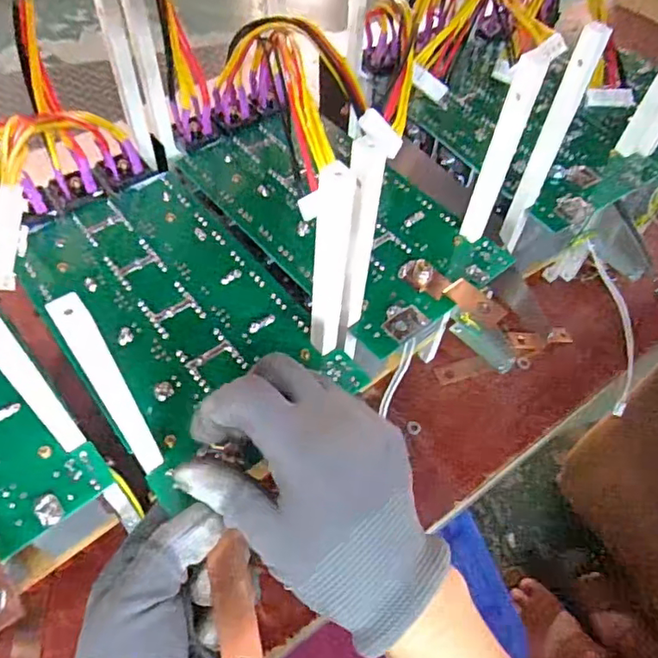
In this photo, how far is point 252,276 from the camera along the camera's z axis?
1.192ft

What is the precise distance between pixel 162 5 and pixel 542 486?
32.34 inches

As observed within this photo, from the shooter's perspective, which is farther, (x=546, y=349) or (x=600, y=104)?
(x=546, y=349)

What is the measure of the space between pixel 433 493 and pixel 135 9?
0.417 metres

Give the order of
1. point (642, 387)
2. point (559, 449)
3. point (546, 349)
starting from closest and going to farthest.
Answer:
point (546, 349) → point (642, 387) → point (559, 449)

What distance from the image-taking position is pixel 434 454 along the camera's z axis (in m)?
0.478

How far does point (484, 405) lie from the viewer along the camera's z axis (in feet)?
1.630

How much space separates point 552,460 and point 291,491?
754 millimetres

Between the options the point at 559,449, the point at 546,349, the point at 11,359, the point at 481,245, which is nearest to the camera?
the point at 11,359

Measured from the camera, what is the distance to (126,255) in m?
0.365

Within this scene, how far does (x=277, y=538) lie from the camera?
23.4 centimetres

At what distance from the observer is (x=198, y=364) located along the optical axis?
12.66 inches

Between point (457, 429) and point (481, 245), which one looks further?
point (457, 429)

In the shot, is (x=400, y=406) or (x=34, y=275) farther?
(x=400, y=406)

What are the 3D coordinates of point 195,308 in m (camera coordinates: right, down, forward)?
(-0.083, -0.013, 0.345)

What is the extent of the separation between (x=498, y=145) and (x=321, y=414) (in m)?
0.203

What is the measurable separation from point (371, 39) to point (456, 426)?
0.362 meters

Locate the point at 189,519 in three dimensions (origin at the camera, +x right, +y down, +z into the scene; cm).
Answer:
(-6.3, 8.7, 25.2)

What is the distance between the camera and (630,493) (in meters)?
0.742

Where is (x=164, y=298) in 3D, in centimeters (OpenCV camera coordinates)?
(-10.4, -1.9, 34.8)

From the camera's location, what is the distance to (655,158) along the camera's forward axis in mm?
460

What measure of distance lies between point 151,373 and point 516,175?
29.6 cm

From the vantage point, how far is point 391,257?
37.7cm
